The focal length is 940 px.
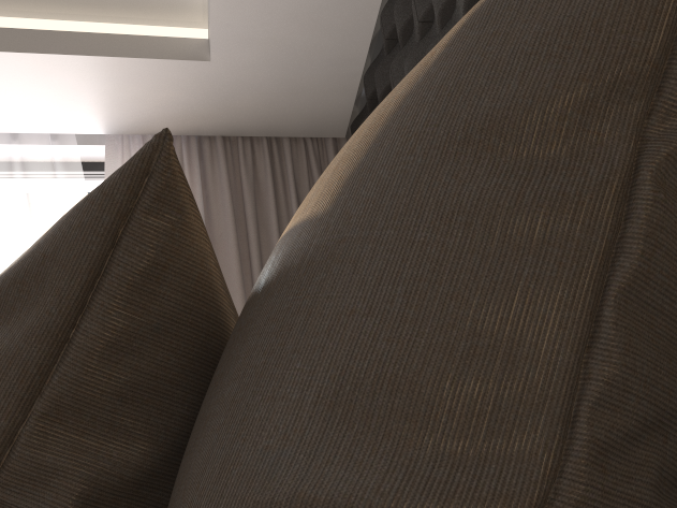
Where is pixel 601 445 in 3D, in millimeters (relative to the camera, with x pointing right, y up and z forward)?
(117, -85, 411)

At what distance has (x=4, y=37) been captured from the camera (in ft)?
10.2

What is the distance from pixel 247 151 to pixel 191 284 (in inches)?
129

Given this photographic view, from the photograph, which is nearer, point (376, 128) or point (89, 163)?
point (376, 128)

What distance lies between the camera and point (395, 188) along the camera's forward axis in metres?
0.49

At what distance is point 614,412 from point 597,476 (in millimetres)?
30

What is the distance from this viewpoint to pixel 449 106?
1.61ft

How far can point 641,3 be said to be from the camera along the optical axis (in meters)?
0.46

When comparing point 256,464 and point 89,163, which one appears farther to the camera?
point 89,163

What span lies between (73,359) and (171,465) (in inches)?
3.7

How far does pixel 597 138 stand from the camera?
46 cm

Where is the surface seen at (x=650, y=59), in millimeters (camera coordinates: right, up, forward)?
(157, 98, 458)

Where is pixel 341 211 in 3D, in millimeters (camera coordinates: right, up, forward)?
(2, 23, 509)

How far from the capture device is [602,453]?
1.35ft

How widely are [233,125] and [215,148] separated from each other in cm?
14

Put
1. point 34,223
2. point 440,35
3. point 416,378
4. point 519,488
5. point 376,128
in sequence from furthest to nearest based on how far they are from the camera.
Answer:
point 34,223 → point 440,35 → point 376,128 → point 416,378 → point 519,488

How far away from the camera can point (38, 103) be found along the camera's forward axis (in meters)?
3.42

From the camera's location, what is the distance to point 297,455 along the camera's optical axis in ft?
1.44

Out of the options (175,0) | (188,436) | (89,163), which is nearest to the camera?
(188,436)

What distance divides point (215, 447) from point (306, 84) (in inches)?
123

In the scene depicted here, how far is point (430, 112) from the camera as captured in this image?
497 millimetres

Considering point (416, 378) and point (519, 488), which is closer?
point (519, 488)

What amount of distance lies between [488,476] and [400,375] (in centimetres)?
6
